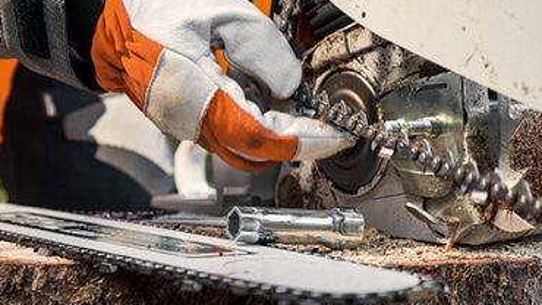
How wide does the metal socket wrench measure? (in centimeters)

2.0 cm

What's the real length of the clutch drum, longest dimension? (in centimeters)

7.5 cm

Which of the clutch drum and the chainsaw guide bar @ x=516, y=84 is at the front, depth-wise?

The chainsaw guide bar

